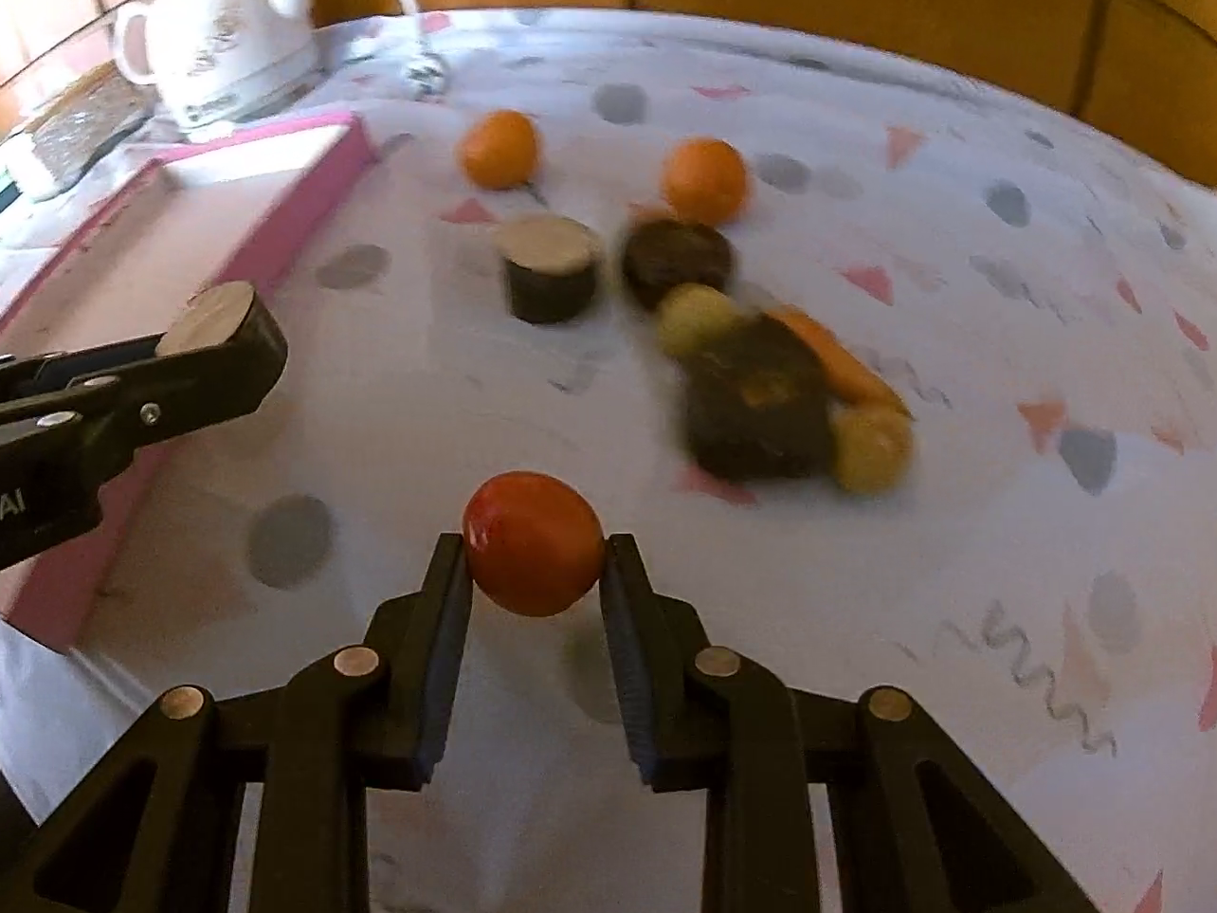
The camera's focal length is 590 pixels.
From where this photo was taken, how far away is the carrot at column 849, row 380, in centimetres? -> The carrot at column 849, row 380 sits about 16.7 cm away.
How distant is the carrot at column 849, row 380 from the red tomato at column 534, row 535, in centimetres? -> About 12.0 cm.
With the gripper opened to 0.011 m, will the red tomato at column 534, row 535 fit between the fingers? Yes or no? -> No.
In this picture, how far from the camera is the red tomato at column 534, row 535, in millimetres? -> About 110 mm.
